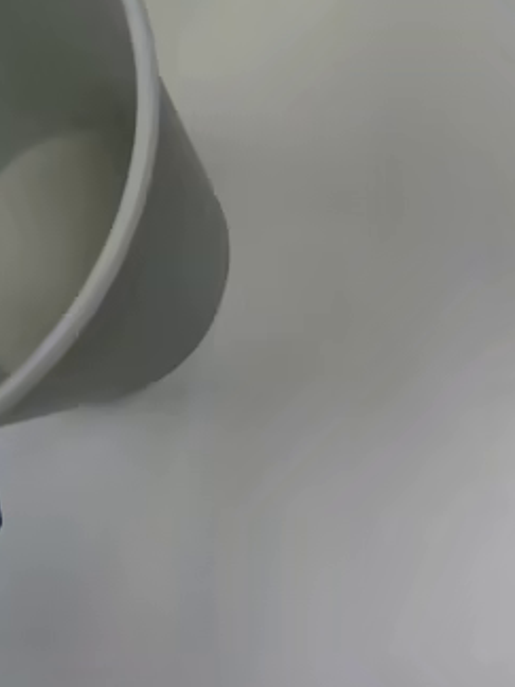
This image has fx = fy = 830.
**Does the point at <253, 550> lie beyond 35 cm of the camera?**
yes

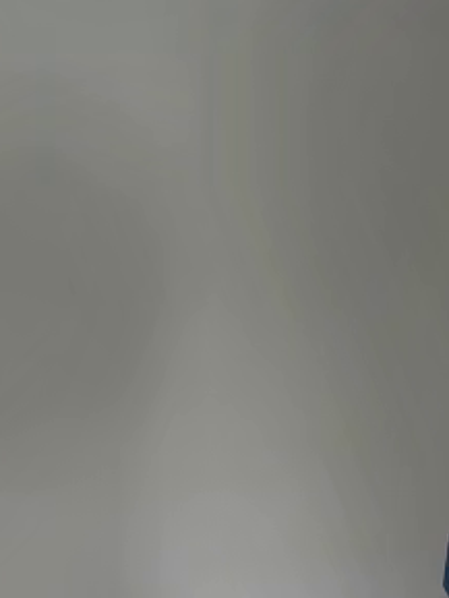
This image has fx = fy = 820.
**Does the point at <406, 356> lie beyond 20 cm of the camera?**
yes

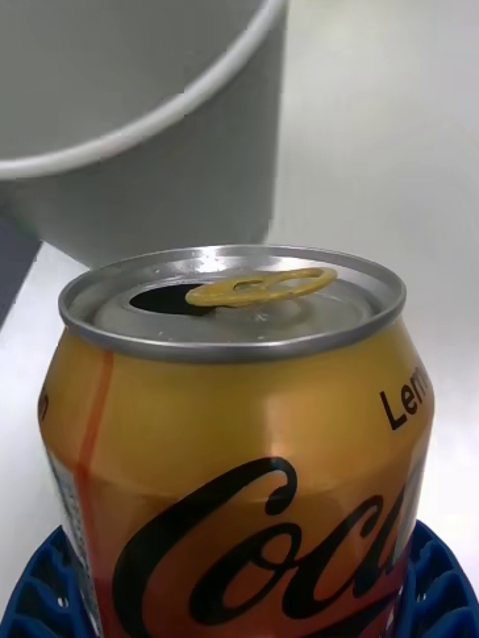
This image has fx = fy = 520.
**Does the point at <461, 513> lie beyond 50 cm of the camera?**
no

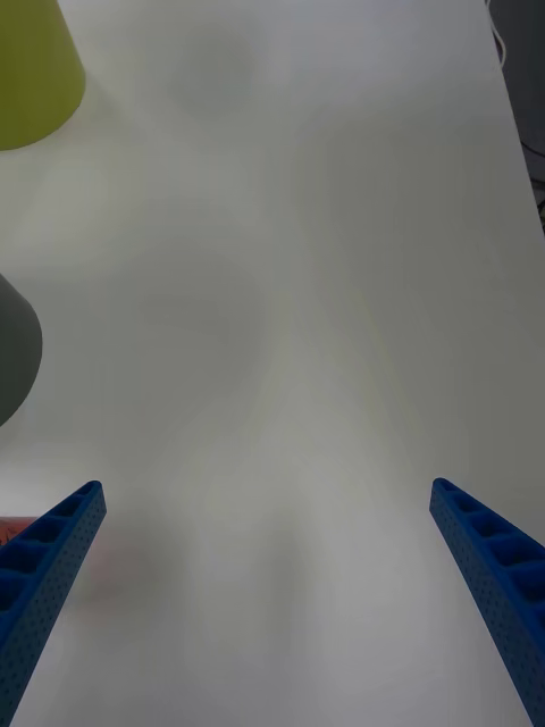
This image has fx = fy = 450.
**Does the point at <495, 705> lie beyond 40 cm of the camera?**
no

